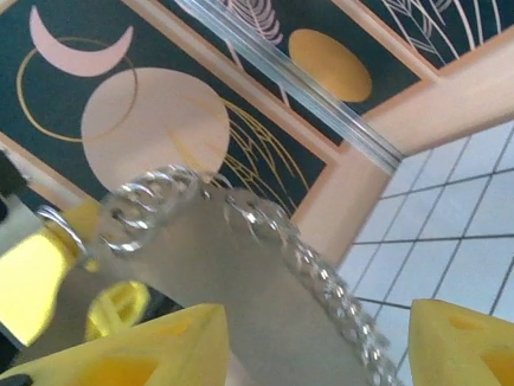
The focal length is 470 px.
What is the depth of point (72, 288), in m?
0.147
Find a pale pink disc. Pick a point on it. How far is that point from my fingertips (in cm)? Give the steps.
Where the fingertips would meet: at (318, 325), depth: about 9.3 cm
Pale pink disc: at (155, 130), depth: about 82.9 cm
Forward = object depth - fingertip depth = 82.9 - 9.3 = 73.6 cm
Right of the fingertips: about -27.1 cm
Down from the fingertips: about -7.4 cm
Straight-line distance = sqrt(forward^2 + right^2 + down^2) = sqrt(73.6^2 + (-27.1)^2 + (-7.4)^2) = 78.8 cm
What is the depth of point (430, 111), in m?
0.791
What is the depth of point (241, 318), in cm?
14.8
